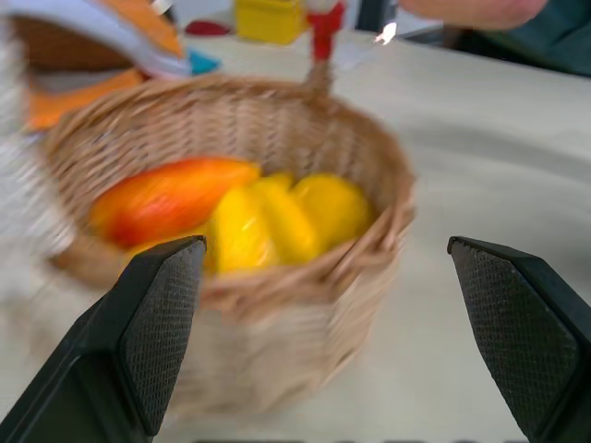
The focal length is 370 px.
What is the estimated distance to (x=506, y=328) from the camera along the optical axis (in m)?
0.077

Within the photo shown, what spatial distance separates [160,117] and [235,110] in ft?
0.172

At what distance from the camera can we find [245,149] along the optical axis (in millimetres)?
284

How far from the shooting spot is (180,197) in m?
0.221

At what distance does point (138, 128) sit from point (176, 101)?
0.103 feet

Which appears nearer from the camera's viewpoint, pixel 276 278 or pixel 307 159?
pixel 276 278

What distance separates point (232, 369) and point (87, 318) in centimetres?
9.0

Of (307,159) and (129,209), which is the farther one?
(307,159)

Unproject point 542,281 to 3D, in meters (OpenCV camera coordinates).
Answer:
(0.048, 0.011, 0.070)

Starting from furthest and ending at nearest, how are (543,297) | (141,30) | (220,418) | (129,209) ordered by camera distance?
(141,30)
(129,209)
(220,418)
(543,297)

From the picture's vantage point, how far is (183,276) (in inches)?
3.39

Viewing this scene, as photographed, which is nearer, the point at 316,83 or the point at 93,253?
the point at 93,253

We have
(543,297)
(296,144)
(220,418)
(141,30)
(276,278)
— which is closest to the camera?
(543,297)

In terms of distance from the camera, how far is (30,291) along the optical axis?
0.115 m

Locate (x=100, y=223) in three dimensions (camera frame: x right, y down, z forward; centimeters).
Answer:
(-11.5, 0.0, 21.3)

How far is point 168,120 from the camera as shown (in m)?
0.249

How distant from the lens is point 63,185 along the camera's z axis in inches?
7.83

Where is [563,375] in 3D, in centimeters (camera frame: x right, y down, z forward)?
(4.5, 2.5, 6.0)

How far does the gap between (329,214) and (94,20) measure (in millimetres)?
231

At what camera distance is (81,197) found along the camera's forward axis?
0.711 feet

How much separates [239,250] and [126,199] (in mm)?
84

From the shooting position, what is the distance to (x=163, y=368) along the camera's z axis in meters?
0.074

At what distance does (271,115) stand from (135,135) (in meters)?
0.094
